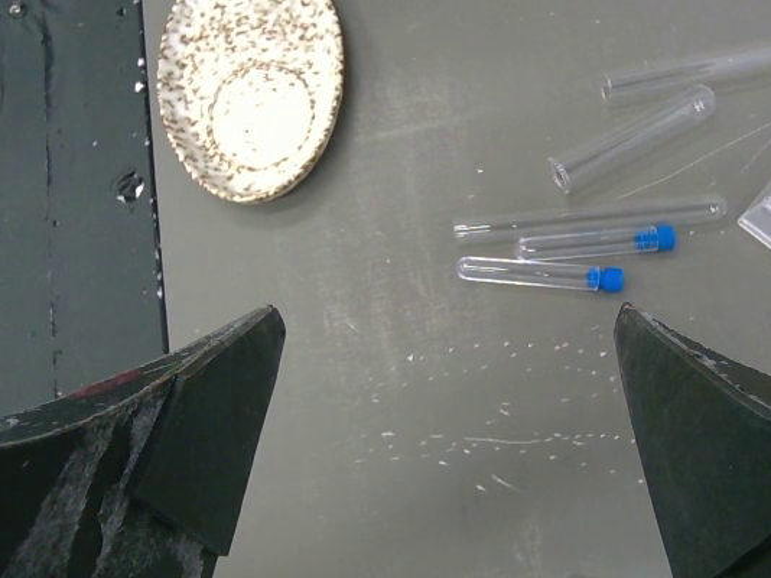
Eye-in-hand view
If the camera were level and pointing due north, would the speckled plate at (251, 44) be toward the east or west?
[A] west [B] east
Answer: A
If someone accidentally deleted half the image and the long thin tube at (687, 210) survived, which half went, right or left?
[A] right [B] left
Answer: B
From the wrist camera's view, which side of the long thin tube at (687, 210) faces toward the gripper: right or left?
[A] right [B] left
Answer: B
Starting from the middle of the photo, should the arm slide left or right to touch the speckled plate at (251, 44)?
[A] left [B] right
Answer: A
